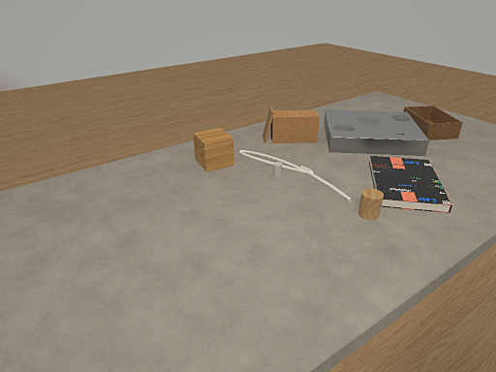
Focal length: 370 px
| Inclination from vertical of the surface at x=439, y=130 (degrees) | 0 |
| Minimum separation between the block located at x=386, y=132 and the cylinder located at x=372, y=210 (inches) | 8.7 |
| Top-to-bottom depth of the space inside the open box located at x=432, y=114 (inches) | 1.5 |
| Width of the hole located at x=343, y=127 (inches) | 2.0 |
